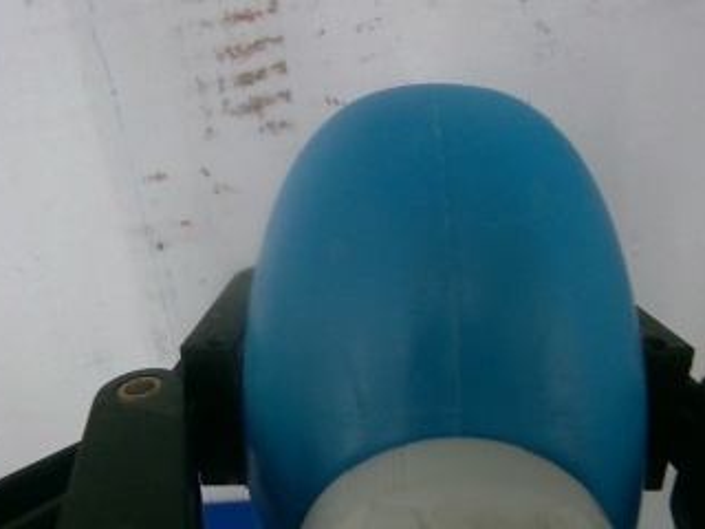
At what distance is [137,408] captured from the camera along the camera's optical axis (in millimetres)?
68

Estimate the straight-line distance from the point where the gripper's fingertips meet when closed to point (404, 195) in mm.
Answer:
44

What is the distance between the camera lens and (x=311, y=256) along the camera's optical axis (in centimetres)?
7.4

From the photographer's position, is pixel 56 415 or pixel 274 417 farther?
pixel 56 415

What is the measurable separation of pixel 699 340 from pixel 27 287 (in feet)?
1.073

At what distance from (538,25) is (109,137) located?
0.629 feet

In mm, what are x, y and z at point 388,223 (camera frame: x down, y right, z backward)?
(-6, 5, -72)

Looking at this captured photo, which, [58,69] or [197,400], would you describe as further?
[58,69]

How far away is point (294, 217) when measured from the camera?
0.080 metres

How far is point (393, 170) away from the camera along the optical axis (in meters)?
0.076

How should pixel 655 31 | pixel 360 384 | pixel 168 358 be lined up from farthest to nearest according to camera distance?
pixel 168 358 > pixel 655 31 > pixel 360 384

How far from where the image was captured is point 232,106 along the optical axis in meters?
0.210

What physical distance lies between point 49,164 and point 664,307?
0.293 m

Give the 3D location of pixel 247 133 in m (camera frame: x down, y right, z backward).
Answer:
(-0.058, -0.046, -0.212)

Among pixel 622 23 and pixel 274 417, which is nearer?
pixel 274 417

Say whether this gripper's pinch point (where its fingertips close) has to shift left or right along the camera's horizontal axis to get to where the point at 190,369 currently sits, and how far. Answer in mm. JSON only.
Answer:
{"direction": "left", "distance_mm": 39}

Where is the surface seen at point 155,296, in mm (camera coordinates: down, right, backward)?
(16, -96, -235)

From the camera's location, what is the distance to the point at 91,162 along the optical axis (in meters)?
0.220

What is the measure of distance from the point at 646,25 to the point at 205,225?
0.207m

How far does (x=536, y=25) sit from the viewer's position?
19.4cm

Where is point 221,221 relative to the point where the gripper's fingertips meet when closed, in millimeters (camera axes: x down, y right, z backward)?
(-28, -73, -110)

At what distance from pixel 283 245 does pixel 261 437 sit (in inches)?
1.18

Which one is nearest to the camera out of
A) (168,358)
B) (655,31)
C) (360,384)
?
(360,384)

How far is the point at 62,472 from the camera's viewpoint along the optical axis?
0.232 ft

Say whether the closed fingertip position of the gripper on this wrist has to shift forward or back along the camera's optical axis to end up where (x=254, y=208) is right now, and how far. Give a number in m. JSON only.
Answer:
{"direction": "forward", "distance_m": 0.107}

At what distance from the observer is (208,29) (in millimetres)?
202

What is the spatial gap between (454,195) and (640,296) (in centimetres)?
19.0
